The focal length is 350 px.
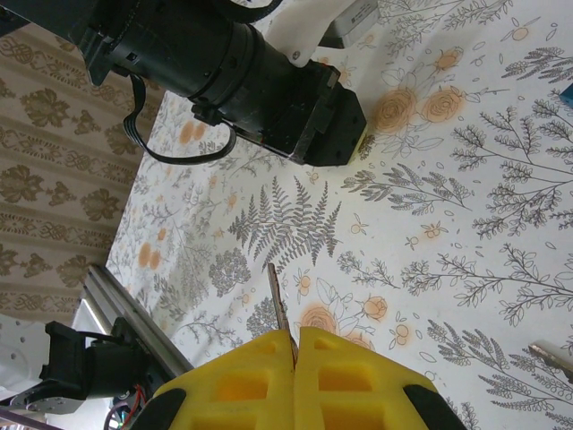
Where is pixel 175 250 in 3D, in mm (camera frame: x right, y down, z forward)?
(-159, 50, 487)

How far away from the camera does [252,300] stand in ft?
1.167

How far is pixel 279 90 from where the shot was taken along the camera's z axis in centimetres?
22.9

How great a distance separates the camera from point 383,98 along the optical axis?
0.997ft

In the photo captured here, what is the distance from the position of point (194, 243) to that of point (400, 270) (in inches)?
11.29

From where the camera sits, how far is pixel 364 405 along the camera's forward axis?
0.058 meters

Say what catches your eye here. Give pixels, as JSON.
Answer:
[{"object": "key", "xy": [278, 300]}]

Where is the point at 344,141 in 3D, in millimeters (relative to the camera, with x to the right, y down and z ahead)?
(41, -54, 258)

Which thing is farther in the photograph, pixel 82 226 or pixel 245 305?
pixel 82 226

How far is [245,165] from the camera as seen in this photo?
1.379 ft

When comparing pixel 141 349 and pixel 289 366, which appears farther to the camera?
pixel 141 349

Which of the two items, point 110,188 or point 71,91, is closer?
point 71,91

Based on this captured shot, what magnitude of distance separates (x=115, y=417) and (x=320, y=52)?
54.1 centimetres

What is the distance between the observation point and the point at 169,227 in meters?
0.514

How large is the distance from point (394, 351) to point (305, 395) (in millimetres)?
207

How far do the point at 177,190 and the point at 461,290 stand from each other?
1.372 feet

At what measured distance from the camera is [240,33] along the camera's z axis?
0.661ft

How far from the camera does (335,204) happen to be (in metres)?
0.312
